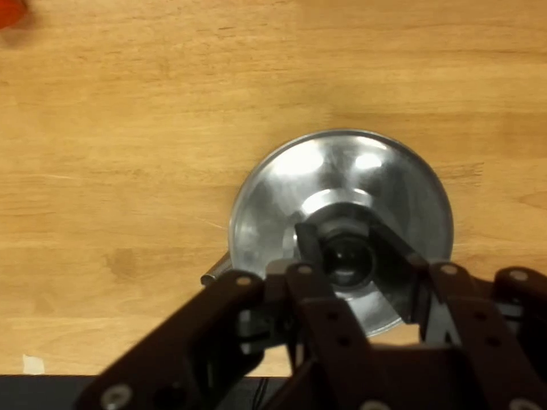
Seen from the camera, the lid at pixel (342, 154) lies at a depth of 17 cm.
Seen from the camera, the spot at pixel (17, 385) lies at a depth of 61 cm.
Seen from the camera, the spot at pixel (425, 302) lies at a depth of 12 cm.
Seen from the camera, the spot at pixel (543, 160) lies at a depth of 35 cm.
